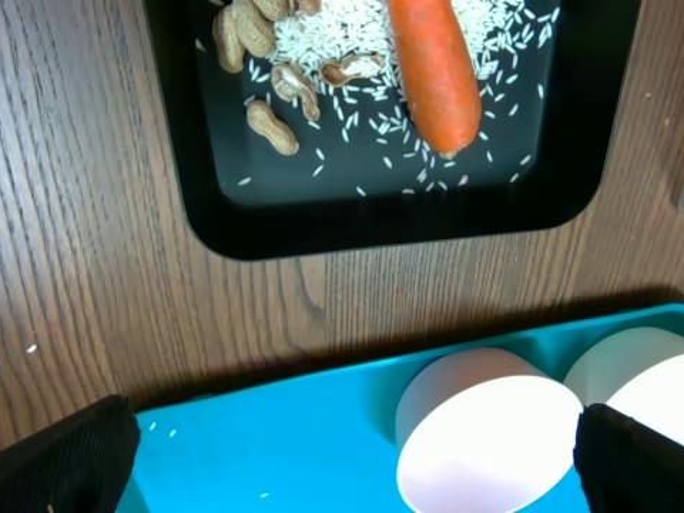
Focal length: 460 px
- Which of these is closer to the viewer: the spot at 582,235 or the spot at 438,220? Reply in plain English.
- The spot at 438,220 is nearer the lens.
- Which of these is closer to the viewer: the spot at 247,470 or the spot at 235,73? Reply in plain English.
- The spot at 235,73 is nearer the lens.
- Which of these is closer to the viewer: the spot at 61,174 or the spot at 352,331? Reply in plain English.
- The spot at 61,174 is nearer the lens.
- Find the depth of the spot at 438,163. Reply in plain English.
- Around 9.2 inches.
